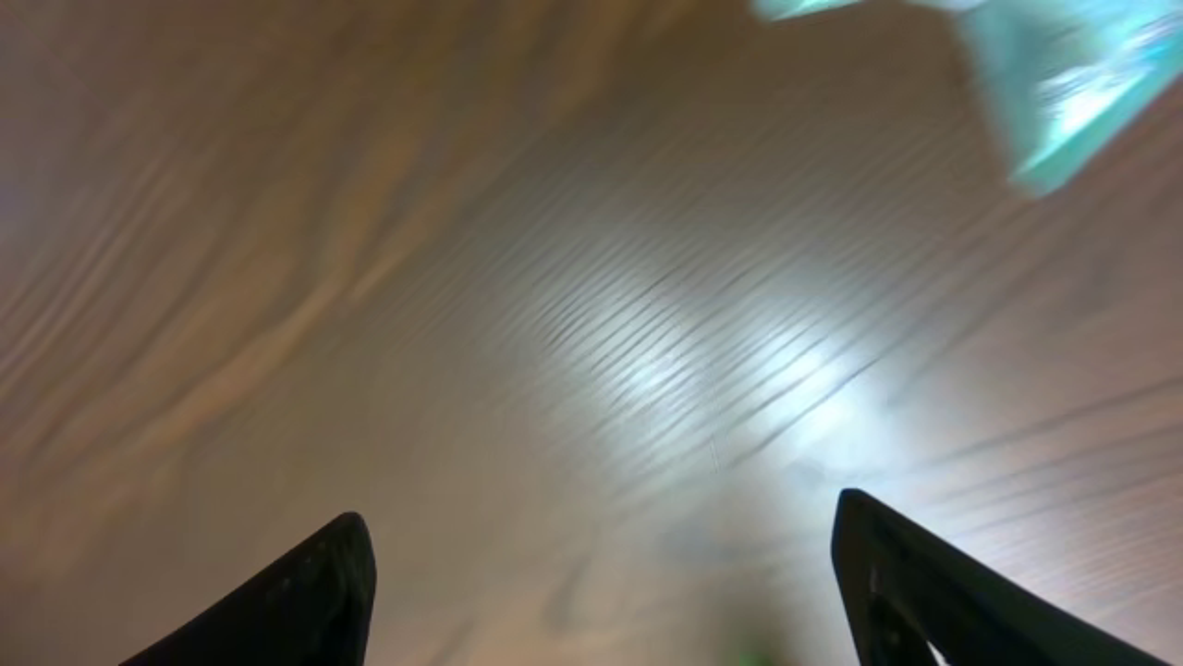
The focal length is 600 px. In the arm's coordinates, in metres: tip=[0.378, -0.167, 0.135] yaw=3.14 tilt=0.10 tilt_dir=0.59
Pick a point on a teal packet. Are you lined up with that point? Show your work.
Teal packet: at (1078, 58)
Where the gripper would land: (621, 242)
Offset right in the image ≈ 0.137 m
Offset up in the image ≈ 0.064 m
Image right, in the arm's axes = (cos(yaw), sin(yaw)) = (cos(3.14), sin(3.14)) = (-1.000, 0.002)
Image up, in the arm's axes = (-sin(yaw), cos(yaw)) = (-0.002, -1.000)
Move = offset right × image right + offset up × image up = 0.137 × (-1.000, 0.002) + 0.064 × (-0.002, -1.000) = (-0.137, -0.064) m
Goal = tip + move = (0.378, -0.167) + (-0.137, -0.064) = (0.241, -0.231) m
Length of the move = √((-0.137)² + (-0.064)²) = 0.151 m
Lined up (within 0.02 m)? 0.151 ≥ 0.02, so no
